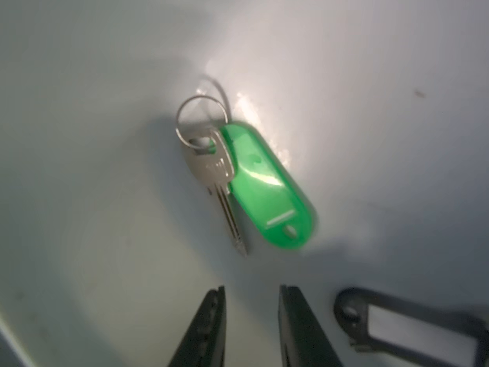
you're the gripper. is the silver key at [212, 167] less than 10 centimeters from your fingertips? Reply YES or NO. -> YES.
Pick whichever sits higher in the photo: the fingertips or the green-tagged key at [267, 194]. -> The green-tagged key at [267, 194].
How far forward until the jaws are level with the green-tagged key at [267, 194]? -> About 2.0 centimeters.
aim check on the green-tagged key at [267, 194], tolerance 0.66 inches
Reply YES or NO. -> NO.
